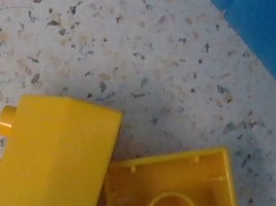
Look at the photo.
- Give the depth of the yellow bricks at (x=54, y=162) relative to the camera.
[A] 4.6 centimeters
[B] 2.3 centimeters
[C] 18.9 centimeters
[D] 9.3 centimeters
- D
- Give the depth of pixel (x=131, y=76) relative to the camera.
[A] 12.9 centimeters
[B] 1.9 centimeters
[C] 3.6 centimeters
[D] 6.8 centimeters
- A
- Give the depth of pixel (x=77, y=5) relative to the camera.
[A] 7.4 centimeters
[B] 13.2 centimeters
- B
- Give the depth of pixel (x=23, y=80) relative to the camera.
[A] 12.6 centimeters
[B] 8.7 centimeters
[C] 6.1 centimeters
[D] 18.2 centimeters
- A
- Give the depth of pixel (x=14, y=89) relative to the camera.
[A] 7.2 centimeters
[B] 12.5 centimeters
- B
